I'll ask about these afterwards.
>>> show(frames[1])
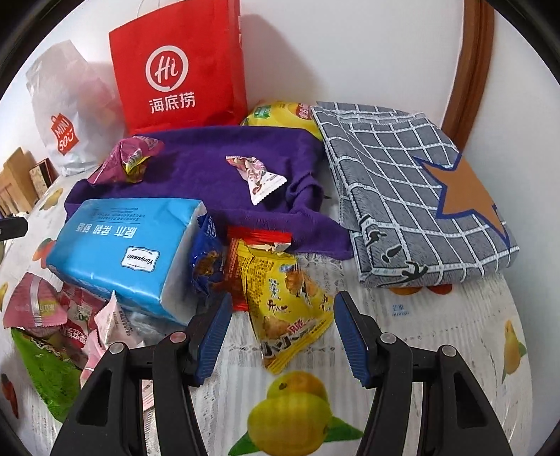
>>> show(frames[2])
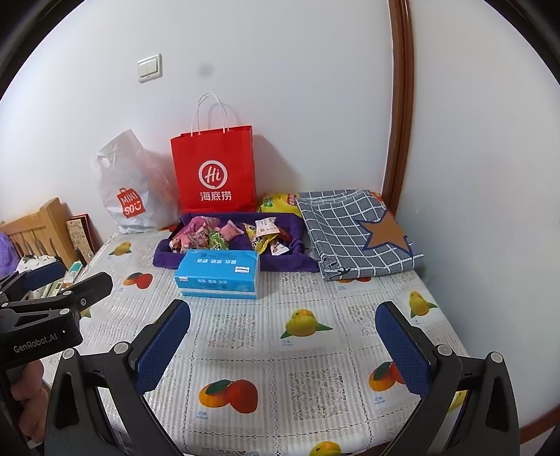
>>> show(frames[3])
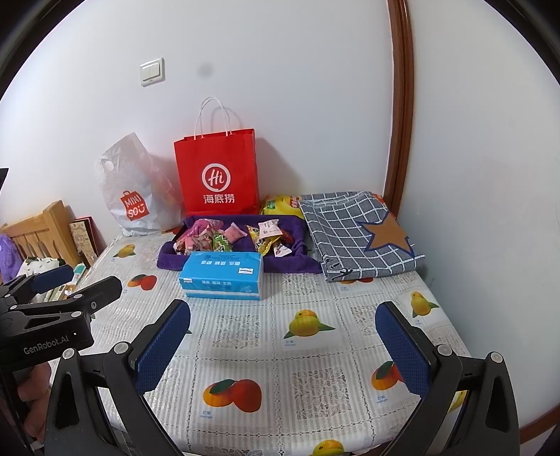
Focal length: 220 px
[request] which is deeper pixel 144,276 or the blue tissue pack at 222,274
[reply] pixel 144,276
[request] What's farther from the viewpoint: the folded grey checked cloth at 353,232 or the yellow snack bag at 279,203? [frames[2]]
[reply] the yellow snack bag
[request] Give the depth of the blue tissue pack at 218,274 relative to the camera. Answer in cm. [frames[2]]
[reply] 37 centimetres
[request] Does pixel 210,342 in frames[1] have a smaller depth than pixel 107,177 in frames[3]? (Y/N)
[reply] Y
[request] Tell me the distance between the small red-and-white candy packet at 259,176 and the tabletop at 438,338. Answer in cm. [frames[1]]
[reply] 24 centimetres
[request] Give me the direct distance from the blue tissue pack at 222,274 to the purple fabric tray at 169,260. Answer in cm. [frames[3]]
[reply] 18 centimetres
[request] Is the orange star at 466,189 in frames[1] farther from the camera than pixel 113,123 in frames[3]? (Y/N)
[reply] N
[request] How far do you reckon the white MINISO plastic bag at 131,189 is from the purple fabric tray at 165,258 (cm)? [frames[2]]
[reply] 26 centimetres
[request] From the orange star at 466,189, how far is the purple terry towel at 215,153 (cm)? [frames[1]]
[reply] 38 centimetres
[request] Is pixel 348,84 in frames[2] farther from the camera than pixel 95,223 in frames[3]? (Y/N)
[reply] N
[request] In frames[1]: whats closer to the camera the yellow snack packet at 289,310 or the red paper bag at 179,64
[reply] the yellow snack packet
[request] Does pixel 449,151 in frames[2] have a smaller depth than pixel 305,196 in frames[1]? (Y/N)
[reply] N
